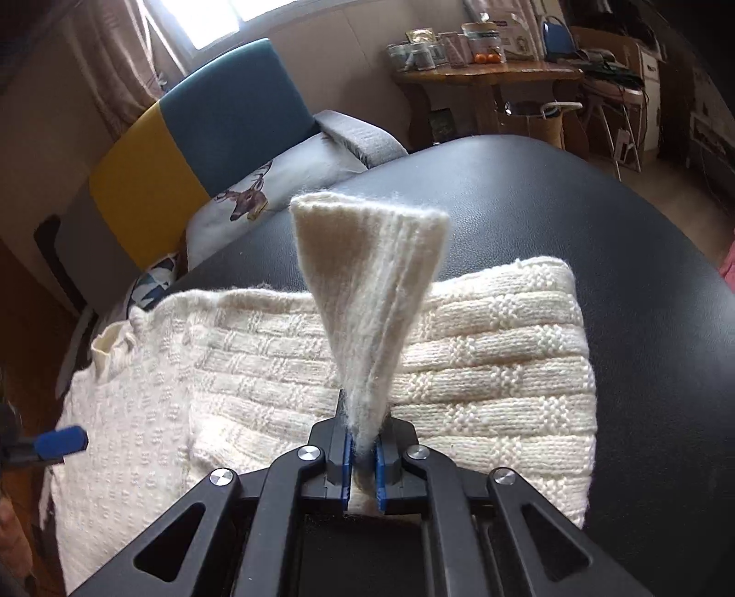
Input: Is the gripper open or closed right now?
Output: The gripper is closed, pinching a piece of fabric.
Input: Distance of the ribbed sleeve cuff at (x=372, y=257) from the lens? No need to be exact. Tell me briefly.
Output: Maybe 8 centimeters.
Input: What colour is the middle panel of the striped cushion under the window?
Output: Mustard yellow
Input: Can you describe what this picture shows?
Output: A gripper pinches part of a cream knitted garment lying on a dark padded surface, with cushions, a window and a wooden table in the background.
